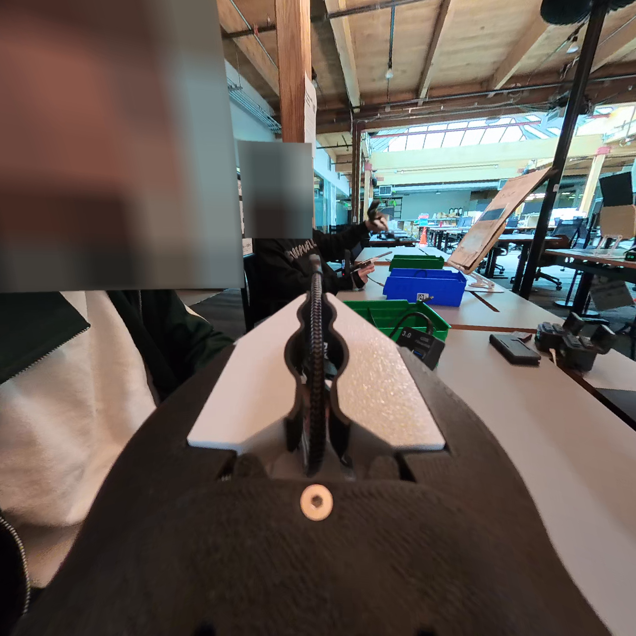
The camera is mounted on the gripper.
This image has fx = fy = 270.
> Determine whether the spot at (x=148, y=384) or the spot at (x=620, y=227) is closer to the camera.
The spot at (x=148, y=384) is nearer the lens.
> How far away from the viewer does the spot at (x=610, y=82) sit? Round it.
That's 4.4 m.
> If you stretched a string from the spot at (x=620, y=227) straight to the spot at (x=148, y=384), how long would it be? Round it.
roughly 3.1 m
